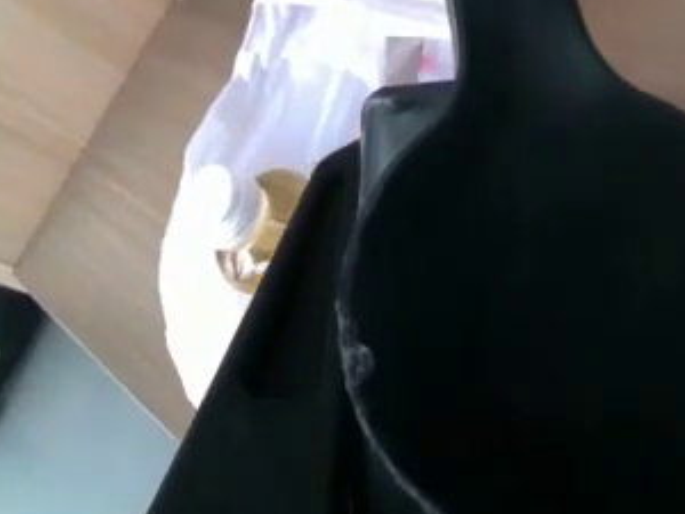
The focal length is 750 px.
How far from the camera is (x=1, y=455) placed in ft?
6.013

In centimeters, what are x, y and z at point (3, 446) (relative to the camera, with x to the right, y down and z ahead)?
(-77.7, 43.5, 184.2)

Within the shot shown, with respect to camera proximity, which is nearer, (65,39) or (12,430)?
(65,39)

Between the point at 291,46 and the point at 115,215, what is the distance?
25.6cm

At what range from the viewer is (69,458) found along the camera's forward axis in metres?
1.702

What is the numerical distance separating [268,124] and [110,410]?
127.4 centimetres

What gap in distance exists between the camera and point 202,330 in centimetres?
46.1

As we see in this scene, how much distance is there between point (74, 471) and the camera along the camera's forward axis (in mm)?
1679

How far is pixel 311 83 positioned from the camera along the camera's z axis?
55.2cm

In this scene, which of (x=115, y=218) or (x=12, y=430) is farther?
(x=12, y=430)

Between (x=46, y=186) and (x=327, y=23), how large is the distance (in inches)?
15.54

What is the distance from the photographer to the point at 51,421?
178.0 centimetres

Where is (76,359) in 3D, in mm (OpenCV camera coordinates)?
(-607, 234, 1810)

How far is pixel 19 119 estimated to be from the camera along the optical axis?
0.729 metres

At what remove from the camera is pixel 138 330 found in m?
0.623

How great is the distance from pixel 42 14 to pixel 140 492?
1099mm

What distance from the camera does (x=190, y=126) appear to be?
0.686 m

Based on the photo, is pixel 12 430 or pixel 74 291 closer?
pixel 74 291

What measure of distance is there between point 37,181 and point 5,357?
121.3 centimetres

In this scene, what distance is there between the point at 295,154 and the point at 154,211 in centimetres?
17.7

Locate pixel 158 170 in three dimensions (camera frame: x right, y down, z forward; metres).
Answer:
(-0.163, -0.079, 0.687)
